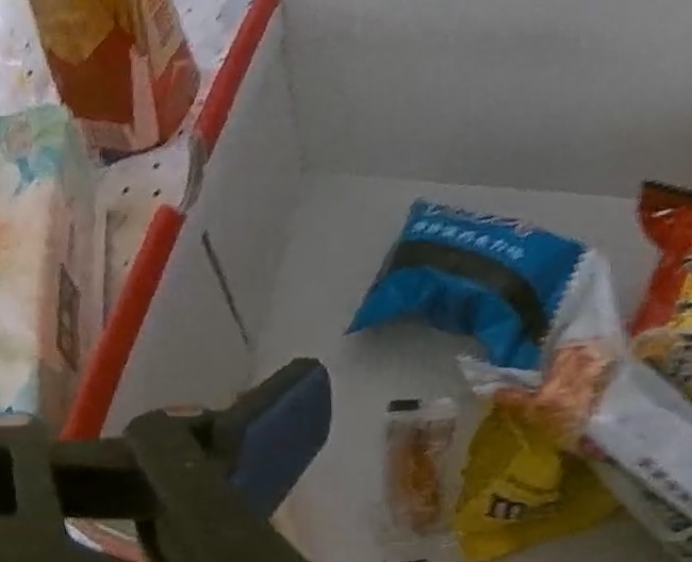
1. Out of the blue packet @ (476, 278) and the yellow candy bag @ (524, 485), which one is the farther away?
blue packet
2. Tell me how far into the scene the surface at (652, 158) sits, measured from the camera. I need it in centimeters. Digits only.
30.8
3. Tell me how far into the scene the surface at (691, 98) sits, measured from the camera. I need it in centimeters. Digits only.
28.1
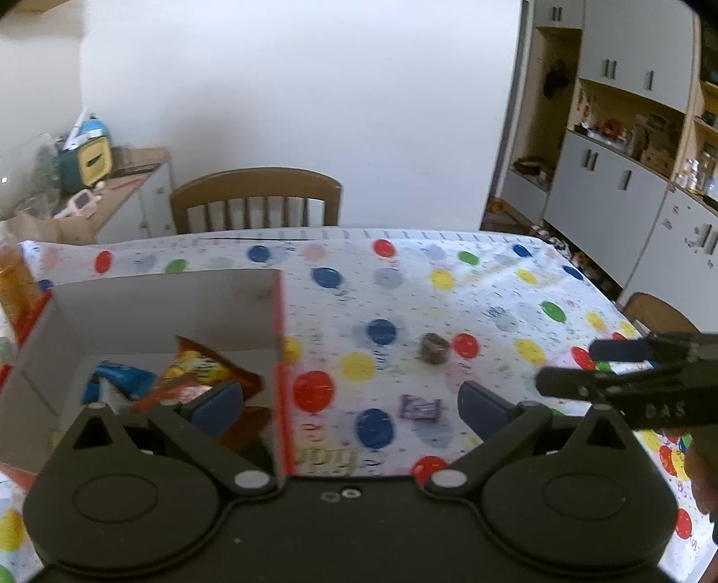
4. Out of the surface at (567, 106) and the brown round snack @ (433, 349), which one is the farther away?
surface at (567, 106)
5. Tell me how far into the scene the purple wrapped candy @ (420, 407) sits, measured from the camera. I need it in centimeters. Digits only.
31.4
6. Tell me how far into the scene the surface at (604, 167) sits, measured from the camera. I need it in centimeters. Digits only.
162.0
